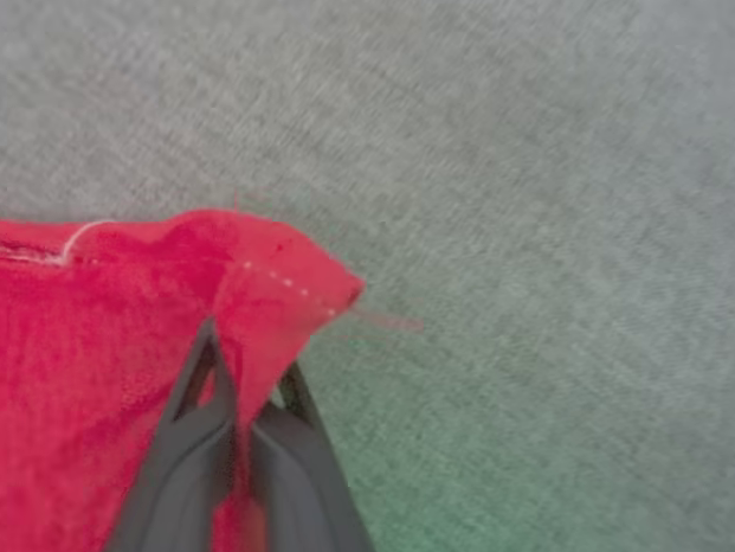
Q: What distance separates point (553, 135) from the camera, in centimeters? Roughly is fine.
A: 14cm.
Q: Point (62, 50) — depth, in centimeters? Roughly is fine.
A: 12cm.
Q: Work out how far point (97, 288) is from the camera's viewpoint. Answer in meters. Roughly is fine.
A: 0.10m.
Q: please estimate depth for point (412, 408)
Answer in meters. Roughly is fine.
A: 0.12m.
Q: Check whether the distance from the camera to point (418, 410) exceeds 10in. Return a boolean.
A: False
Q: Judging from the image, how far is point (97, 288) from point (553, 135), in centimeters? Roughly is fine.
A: 10cm.
